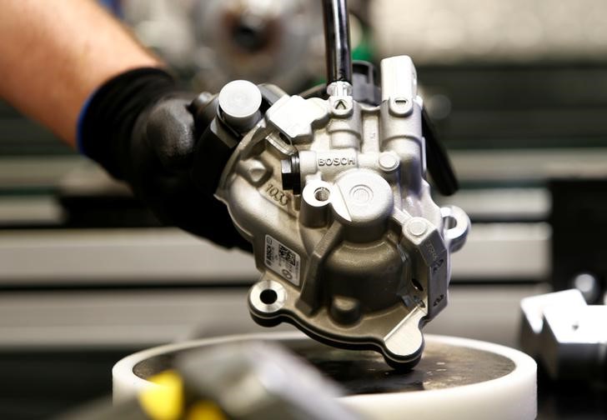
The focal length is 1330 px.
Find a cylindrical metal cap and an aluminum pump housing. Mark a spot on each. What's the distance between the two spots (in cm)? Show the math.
Cylindrical metal cap: at (240, 103), depth ~ 70.1 cm
Aluminum pump housing: at (340, 213), depth ~ 66.0 cm
Difference in the image plane ~ 7.7 cm
Depth difference = 70.1 - 66.0 = 4.1 cm
Straight-line distance = sqrt(difference in the image plane**2 + depth difference**2) = sqrt(7.7**2 + 4.1**2) = 8.7 cm
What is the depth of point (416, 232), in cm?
66.3
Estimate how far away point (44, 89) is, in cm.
93.9
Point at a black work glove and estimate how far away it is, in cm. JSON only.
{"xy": [155, 150], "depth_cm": 77.8}
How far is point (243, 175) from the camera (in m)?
0.706
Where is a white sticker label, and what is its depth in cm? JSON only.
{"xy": [282, 260], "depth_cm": 69.3}
